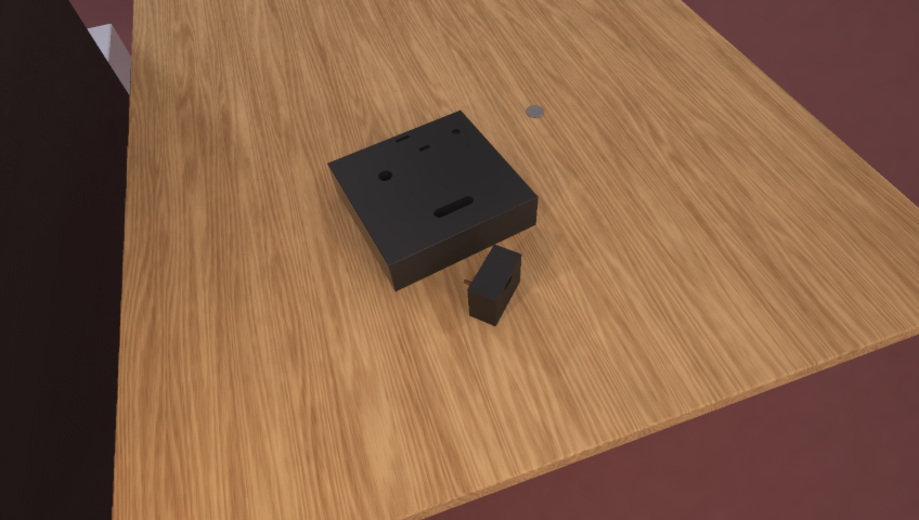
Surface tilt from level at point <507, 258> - 0 deg
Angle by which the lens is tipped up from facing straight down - 37 deg
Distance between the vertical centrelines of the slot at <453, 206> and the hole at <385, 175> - 9.4 centimetres
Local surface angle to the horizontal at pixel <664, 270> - 0 deg
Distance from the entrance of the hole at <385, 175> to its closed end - 1.1 centimetres
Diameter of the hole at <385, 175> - 1.6 centimetres
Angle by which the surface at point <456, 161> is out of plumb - 90 deg
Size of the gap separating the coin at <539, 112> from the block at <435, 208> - 9.8 centimetres
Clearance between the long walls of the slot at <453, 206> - 1.3 centimetres
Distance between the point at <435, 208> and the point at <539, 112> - 25.3 centimetres
